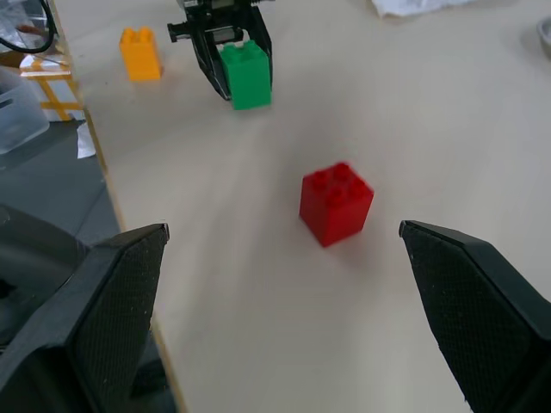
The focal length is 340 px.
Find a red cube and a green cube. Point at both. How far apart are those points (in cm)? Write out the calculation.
Red cube: pixel (336, 198), depth: about 19.0 cm
Green cube: pixel (245, 64), depth: about 26.0 cm
Gap across the image: about 11.9 cm
Depth gap = 26.0 - 19.0 = 7.0 cm
Straight-line distance = sqrt(gap across the image^2 + depth gap^2) = sqrt(11.9^2 + 7.0^2) = 13.8 cm
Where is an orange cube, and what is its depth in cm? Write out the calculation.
Pixel: (139, 46)
Opposite edges: (123, 58), (156, 50)
Apparent span = sqrt((156 - 123)^2 + (58 - 50)^2) = 34 px
Actual span: about 3.4 cm
Distance = focal length * actual span / apparent span = 340 * 3.4 / 34 = 34.0 cm
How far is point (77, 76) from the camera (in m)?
0.356
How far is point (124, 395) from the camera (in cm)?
6.8
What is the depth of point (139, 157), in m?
0.273
